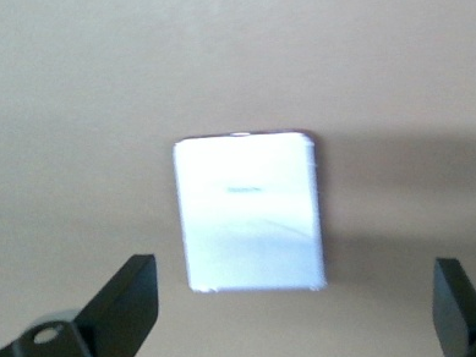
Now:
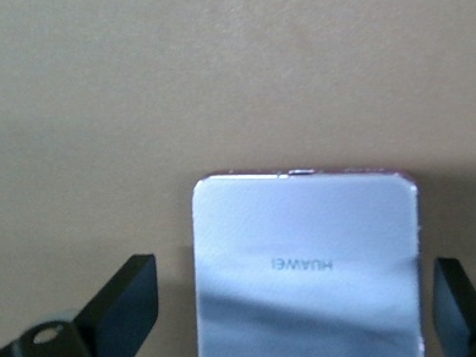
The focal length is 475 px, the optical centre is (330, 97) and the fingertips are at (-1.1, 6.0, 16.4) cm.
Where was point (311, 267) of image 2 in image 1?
[250, 192]
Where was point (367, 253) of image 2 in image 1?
[283, 181]
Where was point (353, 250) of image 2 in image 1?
[274, 180]
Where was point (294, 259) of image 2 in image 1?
[240, 188]
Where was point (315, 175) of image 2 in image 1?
[249, 136]
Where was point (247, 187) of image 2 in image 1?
[207, 145]
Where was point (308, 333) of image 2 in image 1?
[252, 233]
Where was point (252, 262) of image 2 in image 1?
[215, 191]
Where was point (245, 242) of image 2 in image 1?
[209, 179]
